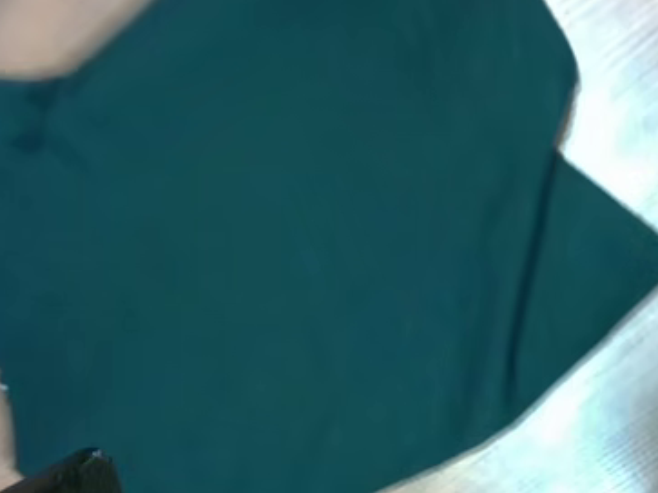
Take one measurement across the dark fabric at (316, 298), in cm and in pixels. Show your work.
Real size ≈ 44.2 cm
Edge pixels: (158, 1), (411, 476)
Apparent size = √((411 − 158)² + (476 − 1)²) = 538 px
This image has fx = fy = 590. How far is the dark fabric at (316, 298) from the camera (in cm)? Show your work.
Distance = focal length × real size ÷ apparent size = 590 × 44.2 ÷ 538 = 48.5 cm
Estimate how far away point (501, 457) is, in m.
0.411
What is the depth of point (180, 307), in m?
0.501
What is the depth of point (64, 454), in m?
0.556
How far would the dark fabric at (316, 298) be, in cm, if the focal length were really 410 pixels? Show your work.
Distance = focal length × real size ÷ apparent size = 410 × 44.2 ÷ 538 = 33.7 cm
